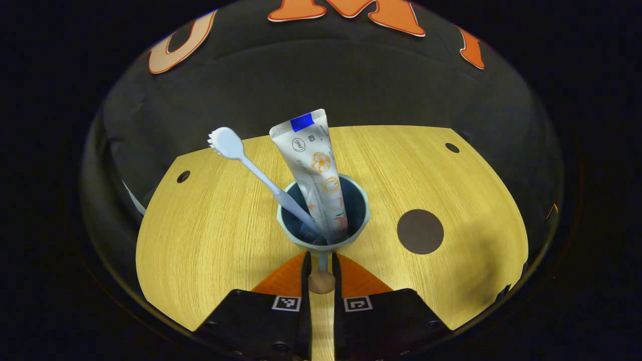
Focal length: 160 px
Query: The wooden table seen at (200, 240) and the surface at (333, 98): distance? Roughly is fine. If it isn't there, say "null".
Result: Roughly 0.44 m.
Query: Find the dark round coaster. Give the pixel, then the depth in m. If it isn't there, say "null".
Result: (420, 231), 0.19 m
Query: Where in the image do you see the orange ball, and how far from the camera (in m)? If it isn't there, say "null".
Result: null
